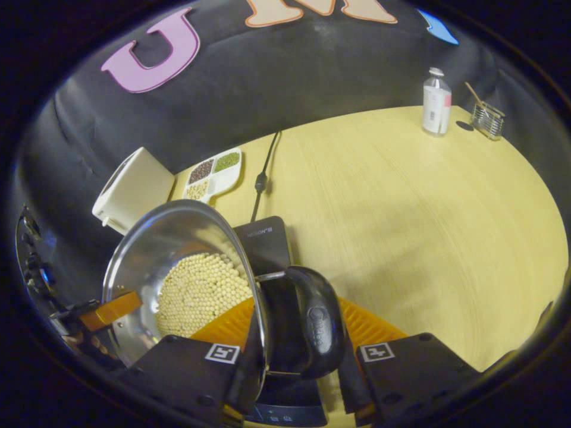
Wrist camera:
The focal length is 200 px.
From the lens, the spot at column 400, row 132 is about 33 cm away.
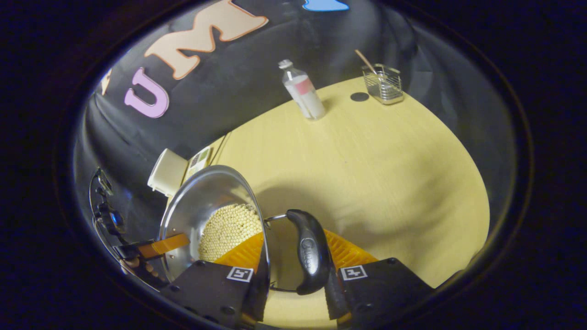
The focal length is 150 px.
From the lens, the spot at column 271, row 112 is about 50 cm away.
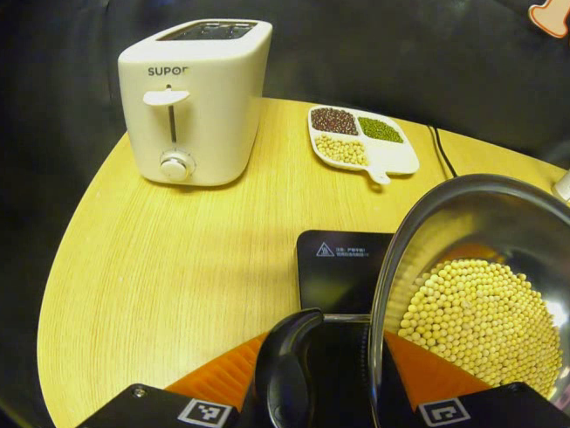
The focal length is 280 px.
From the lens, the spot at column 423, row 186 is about 34 cm away.
